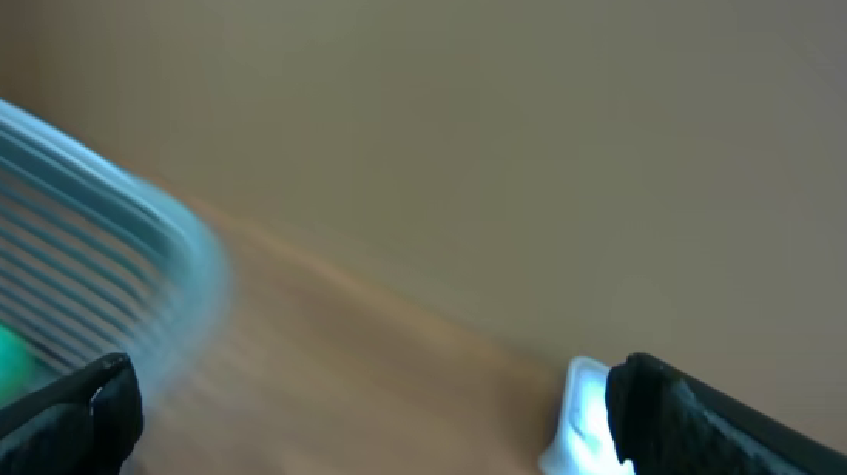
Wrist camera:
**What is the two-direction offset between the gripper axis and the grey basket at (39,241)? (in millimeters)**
240 left / 104 down

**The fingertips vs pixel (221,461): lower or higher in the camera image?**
higher

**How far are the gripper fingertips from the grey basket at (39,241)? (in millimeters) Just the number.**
347

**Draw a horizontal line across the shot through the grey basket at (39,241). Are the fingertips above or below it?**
below

